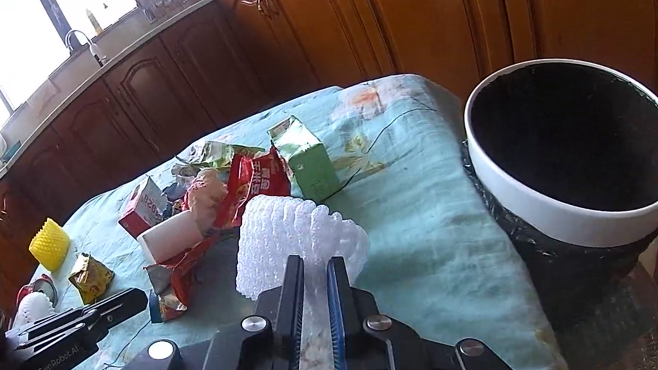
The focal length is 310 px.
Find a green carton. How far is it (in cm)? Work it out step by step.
Location: (306, 160)
Edges: (286, 168), (325, 149)
Span in the image = sqrt((325 - 286)^2 + (168 - 149)^2) = 43 px
True span ≈ 3.5 cm
Depth = focal length * true span / span in the image = 310 * 3.5 / 43 = 25.2 cm
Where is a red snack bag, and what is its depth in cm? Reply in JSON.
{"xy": [262, 175], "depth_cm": 24.3}
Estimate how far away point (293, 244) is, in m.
0.139
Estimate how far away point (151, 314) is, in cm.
22.1
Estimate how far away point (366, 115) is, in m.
0.325
